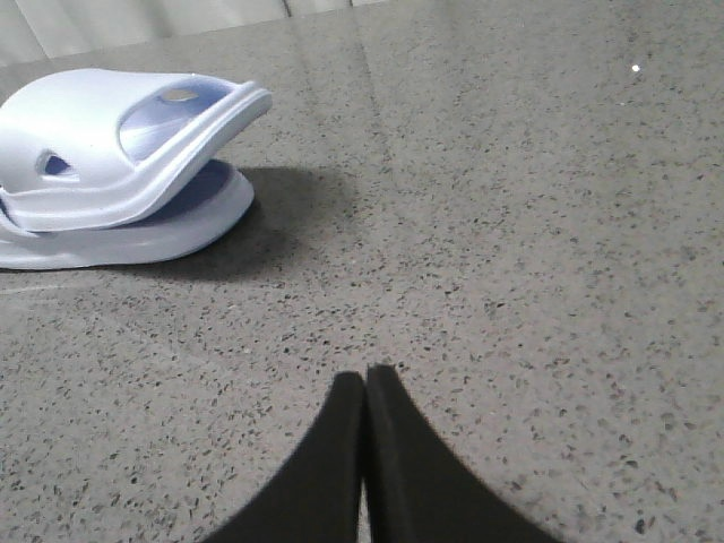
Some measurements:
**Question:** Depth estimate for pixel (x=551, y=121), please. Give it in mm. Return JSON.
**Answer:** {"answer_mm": 316}

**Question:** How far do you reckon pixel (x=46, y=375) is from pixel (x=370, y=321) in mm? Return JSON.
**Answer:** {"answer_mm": 155}

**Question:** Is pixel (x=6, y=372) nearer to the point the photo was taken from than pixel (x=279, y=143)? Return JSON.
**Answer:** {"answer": true}

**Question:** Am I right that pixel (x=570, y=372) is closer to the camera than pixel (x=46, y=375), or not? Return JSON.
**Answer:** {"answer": true}

